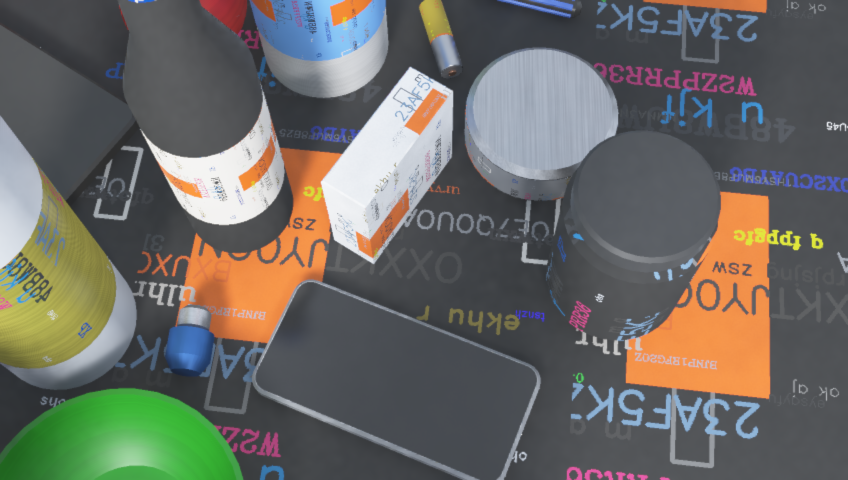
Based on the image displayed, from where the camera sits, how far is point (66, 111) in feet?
2.035

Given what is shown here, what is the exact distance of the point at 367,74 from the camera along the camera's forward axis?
0.631m

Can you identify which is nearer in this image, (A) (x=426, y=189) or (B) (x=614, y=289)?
(B) (x=614, y=289)

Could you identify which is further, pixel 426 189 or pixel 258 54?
pixel 258 54

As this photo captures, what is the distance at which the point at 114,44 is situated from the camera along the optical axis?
65.2cm

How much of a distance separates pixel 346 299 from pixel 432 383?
6.6 centimetres

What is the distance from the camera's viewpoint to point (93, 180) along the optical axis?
616 millimetres

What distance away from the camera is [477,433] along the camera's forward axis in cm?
54.6

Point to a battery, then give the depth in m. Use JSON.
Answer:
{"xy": [441, 38], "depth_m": 0.634}

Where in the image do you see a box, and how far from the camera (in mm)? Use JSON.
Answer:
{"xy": [390, 165], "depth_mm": 533}

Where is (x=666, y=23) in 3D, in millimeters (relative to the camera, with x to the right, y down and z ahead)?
(149, -133, 653)

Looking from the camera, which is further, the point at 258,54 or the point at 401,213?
the point at 258,54

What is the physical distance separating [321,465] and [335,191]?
0.142m

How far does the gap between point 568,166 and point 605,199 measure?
0.310 feet

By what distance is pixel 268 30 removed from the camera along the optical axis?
58.8 centimetres

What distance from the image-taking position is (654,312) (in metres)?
0.532

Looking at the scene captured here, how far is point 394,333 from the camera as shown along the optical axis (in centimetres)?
56.8

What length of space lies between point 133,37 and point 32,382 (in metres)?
0.219

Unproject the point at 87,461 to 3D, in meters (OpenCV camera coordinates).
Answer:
(-0.171, 0.113, 0.541)
